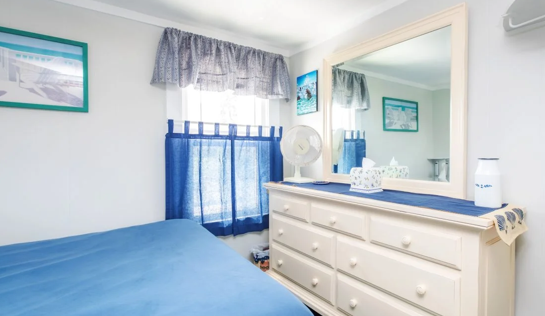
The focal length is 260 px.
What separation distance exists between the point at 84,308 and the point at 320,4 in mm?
2425

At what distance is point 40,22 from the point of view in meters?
2.01

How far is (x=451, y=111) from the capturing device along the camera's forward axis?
1679 millimetres

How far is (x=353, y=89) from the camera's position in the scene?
93.1 inches

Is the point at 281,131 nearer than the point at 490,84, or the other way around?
the point at 490,84

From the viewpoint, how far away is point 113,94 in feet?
7.38

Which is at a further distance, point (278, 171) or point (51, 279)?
point (278, 171)

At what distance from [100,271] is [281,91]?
227cm

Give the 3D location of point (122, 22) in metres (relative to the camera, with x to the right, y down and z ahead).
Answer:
(-1.25, -1.13, 2.29)

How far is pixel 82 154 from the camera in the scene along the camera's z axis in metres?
2.13

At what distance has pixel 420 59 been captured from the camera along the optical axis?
74.1 inches

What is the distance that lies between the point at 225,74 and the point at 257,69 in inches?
14.8

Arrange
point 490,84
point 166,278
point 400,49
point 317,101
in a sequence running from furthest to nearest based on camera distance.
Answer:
point 317,101 > point 400,49 > point 490,84 > point 166,278

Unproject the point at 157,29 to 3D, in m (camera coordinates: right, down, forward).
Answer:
(-1.02, -1.15, 2.44)

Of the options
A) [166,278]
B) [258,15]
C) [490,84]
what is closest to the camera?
[166,278]

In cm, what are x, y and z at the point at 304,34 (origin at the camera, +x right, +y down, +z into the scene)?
(33, -127, 272)

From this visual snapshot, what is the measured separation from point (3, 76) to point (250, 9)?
1828 millimetres

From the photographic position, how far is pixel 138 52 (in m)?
2.36

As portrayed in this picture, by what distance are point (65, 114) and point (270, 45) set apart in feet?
6.65

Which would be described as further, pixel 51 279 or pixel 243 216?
pixel 243 216

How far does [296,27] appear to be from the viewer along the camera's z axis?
2585mm

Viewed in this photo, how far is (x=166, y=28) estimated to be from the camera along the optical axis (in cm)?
240

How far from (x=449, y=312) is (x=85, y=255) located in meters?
1.94
